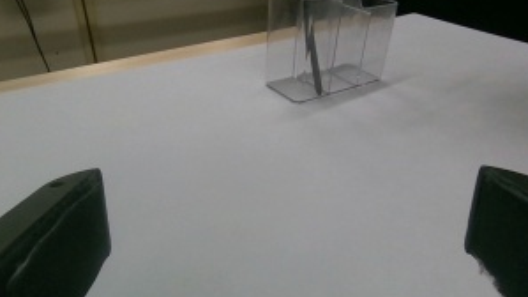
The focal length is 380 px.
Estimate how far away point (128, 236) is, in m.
0.234
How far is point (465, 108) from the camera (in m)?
0.384
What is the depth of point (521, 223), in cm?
7.3
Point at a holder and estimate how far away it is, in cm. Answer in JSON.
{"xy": [355, 29], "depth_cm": 37.1}
